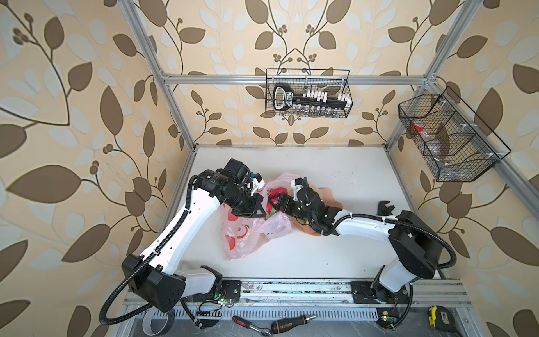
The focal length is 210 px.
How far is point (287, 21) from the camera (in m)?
0.772
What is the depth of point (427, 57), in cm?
87.2
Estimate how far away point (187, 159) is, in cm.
123.8
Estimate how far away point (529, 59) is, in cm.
56.8
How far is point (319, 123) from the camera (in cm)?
114.2
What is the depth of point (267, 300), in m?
0.741
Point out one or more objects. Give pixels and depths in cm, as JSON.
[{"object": "yellow black tape measure", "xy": [440, 317], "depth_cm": 68.1}, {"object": "clear bottle with red cap", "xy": [418, 127], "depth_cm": 82.0}, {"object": "black socket tool set", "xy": [309, 103], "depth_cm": 85.9}]
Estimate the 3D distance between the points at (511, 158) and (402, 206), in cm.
43.6
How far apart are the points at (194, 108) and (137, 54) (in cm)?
31.8
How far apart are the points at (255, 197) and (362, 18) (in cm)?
76.0
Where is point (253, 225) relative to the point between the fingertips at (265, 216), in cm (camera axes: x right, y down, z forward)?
-3.6, 2.2, -2.6
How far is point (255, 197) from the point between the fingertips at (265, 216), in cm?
10.6
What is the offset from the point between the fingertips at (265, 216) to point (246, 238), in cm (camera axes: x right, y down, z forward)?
-7.1, 8.9, 4.4
